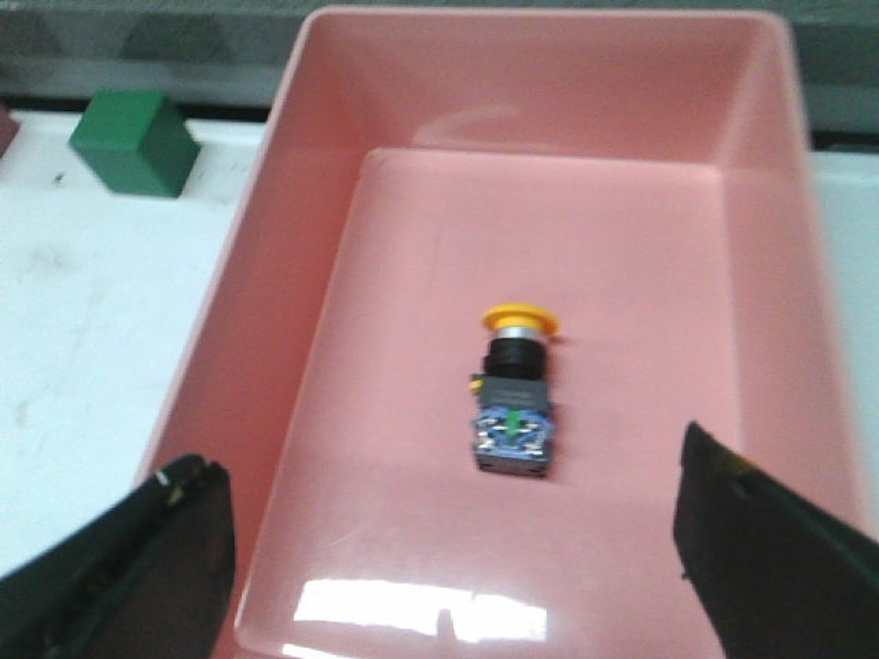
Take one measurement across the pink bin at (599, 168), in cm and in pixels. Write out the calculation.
Real span ≈ 23.6 cm
Opposite edges: (197, 333), (832, 333)
Span in the image = 832 − 197 = 635 px
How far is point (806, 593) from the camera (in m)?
0.077
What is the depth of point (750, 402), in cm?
31.4
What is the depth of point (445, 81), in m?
0.379
